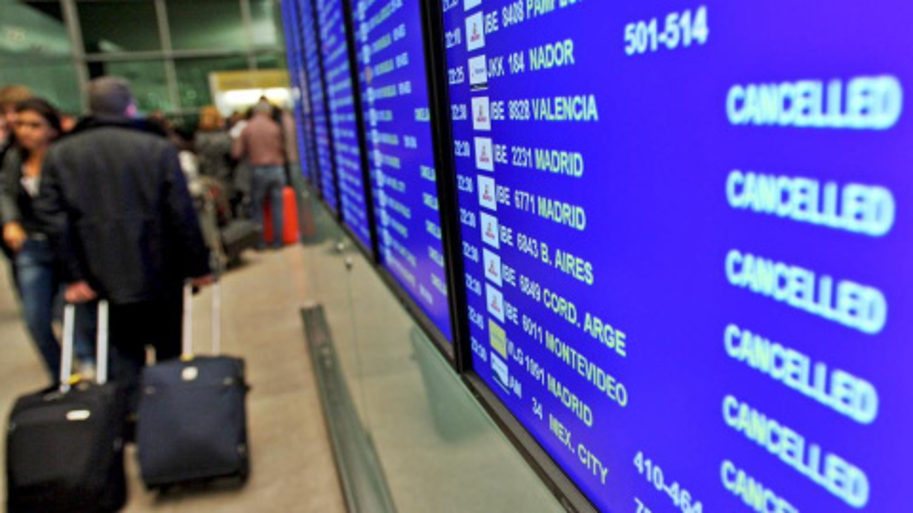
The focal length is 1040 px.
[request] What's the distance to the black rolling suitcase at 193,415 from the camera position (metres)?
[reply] around 4.35 m
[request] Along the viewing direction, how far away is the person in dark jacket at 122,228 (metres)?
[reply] around 4.44 m
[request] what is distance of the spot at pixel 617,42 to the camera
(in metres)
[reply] around 2.01 m
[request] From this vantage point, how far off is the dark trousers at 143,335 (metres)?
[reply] around 4.78 m
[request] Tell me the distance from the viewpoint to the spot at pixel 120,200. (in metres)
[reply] around 4.43 m
